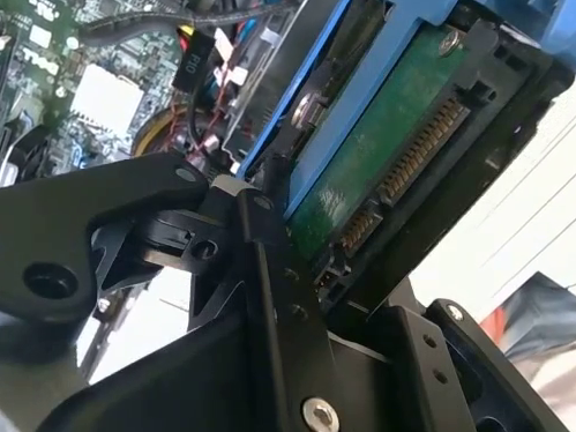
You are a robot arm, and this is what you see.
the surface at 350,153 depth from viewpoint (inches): 5
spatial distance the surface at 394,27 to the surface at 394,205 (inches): 2
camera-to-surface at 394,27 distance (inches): 5
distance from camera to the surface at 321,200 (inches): 5
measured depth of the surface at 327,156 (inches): 5
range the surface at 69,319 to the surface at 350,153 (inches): 3
